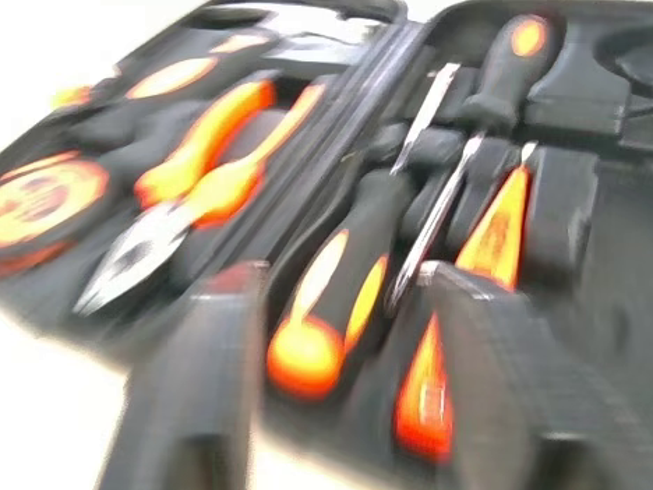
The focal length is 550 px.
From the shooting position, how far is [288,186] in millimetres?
193

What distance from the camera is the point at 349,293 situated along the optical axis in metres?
0.16

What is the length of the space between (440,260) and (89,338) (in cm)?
11.6

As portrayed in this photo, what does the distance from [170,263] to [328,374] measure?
67 millimetres

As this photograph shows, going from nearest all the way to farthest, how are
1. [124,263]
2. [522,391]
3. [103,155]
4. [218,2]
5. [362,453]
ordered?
[522,391] < [362,453] < [124,263] < [103,155] < [218,2]

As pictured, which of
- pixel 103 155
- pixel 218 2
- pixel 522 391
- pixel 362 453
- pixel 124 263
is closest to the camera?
pixel 522 391

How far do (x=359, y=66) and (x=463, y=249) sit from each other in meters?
0.11

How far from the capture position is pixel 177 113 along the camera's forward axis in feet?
0.82

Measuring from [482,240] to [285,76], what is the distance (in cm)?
13.6

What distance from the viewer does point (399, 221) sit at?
185 mm

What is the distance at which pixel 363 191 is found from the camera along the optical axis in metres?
0.19

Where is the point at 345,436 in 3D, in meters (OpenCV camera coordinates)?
(0.005, 0.051, 0.147)

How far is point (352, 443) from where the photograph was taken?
145 millimetres

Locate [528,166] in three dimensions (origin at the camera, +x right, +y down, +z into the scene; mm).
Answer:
(70, -27, 193)

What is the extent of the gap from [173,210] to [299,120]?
0.209 ft

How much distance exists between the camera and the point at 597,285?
0.17m

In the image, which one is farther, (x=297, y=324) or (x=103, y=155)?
(x=103, y=155)

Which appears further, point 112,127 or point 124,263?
point 112,127

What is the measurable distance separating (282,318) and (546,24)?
0.19 meters

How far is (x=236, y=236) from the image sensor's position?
180 mm

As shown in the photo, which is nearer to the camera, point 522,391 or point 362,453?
point 522,391

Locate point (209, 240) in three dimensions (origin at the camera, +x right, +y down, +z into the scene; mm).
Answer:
(-39, -1, 184)

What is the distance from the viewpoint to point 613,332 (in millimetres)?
162
